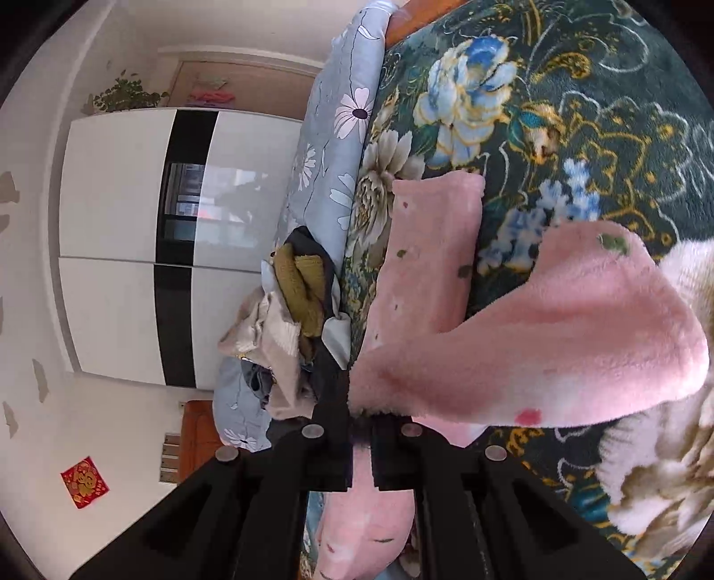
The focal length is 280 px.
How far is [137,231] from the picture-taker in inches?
51.60

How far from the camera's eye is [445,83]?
0.836 feet

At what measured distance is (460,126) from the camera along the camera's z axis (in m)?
0.24

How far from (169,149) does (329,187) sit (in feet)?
4.86

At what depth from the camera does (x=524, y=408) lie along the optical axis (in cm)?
7.8

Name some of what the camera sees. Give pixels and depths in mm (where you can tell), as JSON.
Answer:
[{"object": "plant", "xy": [122, 96]}, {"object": "white-and-black wardrobe", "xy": [125, 249], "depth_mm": 1320}, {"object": "red square wall hanging", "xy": [84, 481]}]

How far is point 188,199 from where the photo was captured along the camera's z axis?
4.516 feet

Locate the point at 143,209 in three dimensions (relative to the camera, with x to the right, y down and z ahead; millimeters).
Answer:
(-1361, -602, 1276)

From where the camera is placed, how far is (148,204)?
1.27 m

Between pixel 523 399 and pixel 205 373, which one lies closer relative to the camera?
pixel 523 399

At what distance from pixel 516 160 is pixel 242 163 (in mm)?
1670

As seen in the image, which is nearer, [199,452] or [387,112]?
[387,112]

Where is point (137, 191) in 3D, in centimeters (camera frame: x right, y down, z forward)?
(-139.7, -71.5, 120.5)

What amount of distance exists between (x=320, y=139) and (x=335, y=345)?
49.2cm

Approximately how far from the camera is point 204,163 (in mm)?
1319

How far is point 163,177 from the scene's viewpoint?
124.7 centimetres

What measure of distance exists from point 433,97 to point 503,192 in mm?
202

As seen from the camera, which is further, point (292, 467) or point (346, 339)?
point (346, 339)
